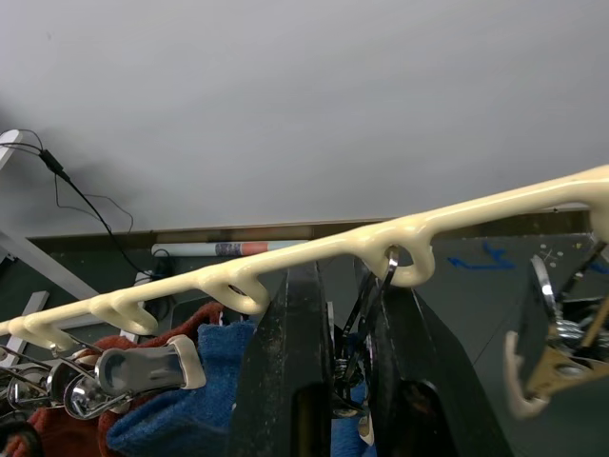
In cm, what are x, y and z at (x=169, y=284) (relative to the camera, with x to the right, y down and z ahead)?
(-3.2, 1.3, 8.9)

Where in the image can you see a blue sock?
(190, 419)

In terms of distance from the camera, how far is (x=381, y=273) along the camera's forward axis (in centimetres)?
7.5

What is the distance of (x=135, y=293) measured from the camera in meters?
0.090

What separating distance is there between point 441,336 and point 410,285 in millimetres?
11

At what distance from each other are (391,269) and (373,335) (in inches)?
0.52

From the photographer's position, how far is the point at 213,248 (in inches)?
46.17

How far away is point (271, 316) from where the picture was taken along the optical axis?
7.3 cm

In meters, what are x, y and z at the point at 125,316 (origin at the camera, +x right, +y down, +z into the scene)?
(-0.045, 0.022, 0.095)

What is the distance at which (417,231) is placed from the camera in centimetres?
7.0

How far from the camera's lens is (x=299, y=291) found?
0.251ft

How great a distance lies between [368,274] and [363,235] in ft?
0.033

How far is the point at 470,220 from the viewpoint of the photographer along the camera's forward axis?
2.62 inches

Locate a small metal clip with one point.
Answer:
(360, 318)

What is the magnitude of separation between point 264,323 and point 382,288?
0.079 ft

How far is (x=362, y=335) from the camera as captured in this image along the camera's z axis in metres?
0.077
